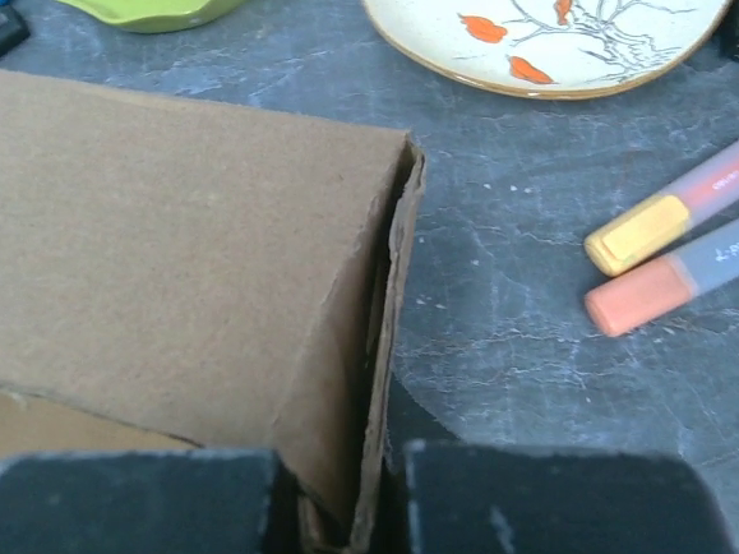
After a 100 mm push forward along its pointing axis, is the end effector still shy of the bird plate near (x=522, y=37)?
yes
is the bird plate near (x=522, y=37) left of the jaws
no
